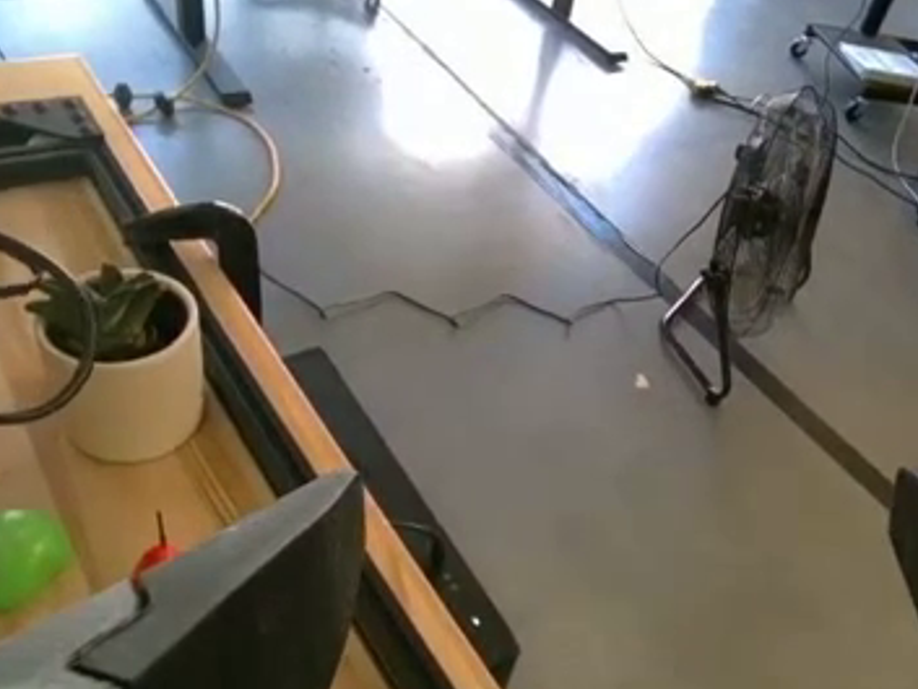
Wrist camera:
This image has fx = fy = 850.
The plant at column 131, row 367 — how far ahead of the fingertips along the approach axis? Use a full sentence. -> To be level with the plant at column 131, row 367, the gripper must still advance 28.3 centimetres.
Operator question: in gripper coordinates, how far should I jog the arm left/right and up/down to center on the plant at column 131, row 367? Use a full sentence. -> In the gripper's own frame, pointing the fingers straight at the plant at column 131, row 367 calls for a shift of 22.2 centimetres to the left and 9.4 centimetres down.
